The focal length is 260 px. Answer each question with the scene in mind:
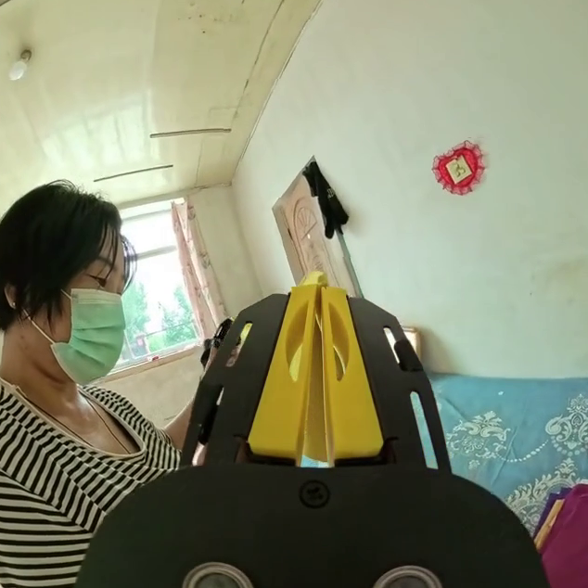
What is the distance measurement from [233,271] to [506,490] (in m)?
4.05

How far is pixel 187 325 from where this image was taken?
3.83m

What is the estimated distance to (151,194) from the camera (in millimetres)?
3722

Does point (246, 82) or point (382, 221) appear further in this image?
point (246, 82)

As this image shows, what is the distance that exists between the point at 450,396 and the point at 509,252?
0.81 meters

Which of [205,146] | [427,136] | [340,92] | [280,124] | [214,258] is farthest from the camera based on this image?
[214,258]

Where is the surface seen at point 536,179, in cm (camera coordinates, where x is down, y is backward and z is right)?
(-50.1, -74.3, 103.0)

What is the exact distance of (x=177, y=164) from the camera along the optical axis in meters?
3.20

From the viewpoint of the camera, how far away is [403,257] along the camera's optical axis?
5.137 ft

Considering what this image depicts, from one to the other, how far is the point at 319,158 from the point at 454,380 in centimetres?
196.4

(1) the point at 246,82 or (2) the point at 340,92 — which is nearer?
(2) the point at 340,92

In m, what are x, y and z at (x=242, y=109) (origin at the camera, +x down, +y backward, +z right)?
(-2.080, -2.515, -0.623)

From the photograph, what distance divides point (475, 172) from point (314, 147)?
1426 millimetres

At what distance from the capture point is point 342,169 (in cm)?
182.9

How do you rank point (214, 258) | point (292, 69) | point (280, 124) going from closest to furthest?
point (292, 69), point (280, 124), point (214, 258)

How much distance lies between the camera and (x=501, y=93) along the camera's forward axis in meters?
0.72

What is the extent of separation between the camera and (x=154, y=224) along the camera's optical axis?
155.94 inches

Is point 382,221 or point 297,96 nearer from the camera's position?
point 382,221

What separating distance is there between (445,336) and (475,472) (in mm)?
918

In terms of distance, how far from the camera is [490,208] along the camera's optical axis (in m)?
0.98

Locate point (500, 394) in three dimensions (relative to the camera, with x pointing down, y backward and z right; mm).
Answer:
(499, -967, 1004)

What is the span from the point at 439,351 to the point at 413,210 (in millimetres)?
911

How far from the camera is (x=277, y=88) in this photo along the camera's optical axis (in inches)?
87.92
